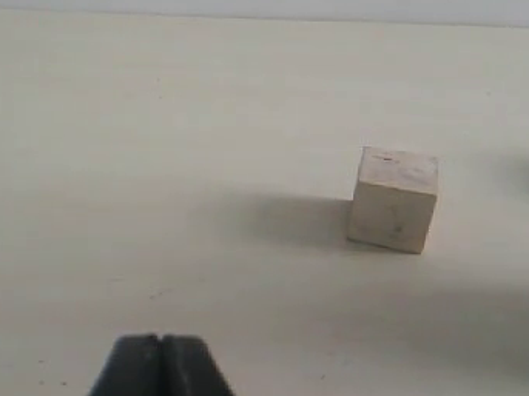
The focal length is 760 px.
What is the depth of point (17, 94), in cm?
54.5
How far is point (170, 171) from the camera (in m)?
0.47
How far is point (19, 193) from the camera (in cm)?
44.8
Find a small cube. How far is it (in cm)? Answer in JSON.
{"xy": [394, 208], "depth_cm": 39.8}
